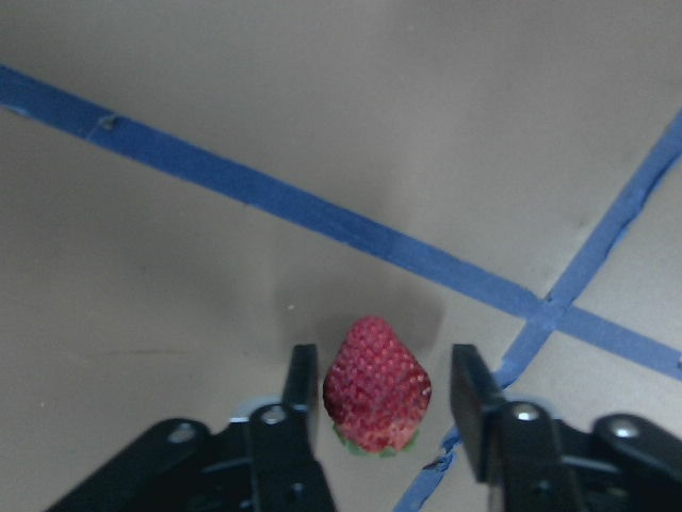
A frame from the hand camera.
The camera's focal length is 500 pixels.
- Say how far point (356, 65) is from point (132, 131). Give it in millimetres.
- roughly 58 mm
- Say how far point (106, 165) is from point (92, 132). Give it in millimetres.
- roughly 9 mm
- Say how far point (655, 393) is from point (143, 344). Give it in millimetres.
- roughly 175 mm
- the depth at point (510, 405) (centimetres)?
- roughly 11.6 cm
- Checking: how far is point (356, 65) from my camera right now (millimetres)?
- roughly 123 mm
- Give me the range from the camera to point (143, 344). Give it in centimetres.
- roughly 15.1 cm
